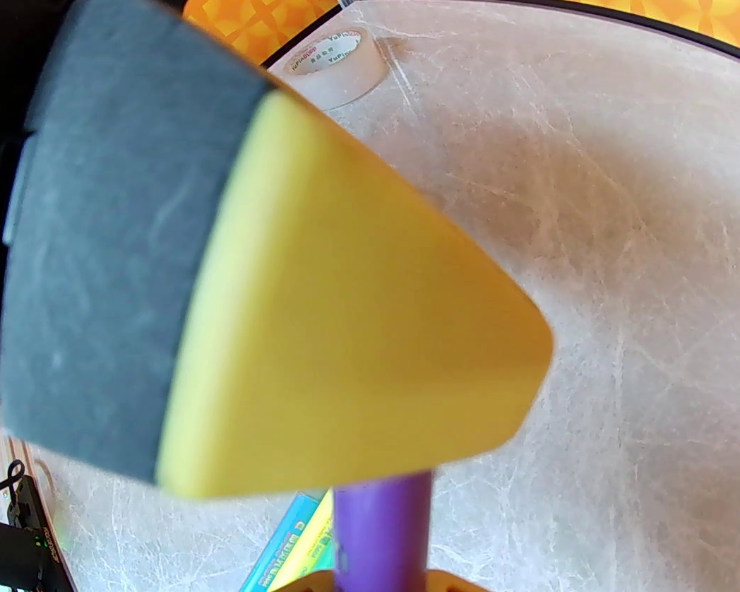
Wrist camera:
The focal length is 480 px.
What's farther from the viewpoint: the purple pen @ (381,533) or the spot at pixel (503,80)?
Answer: The spot at pixel (503,80).
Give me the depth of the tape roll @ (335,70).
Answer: 39.2 cm.
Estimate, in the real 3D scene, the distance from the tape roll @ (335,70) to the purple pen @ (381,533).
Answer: 40.9 cm.
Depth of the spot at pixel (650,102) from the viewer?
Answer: 28.3 cm.
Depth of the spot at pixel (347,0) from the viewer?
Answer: 61.7 cm.
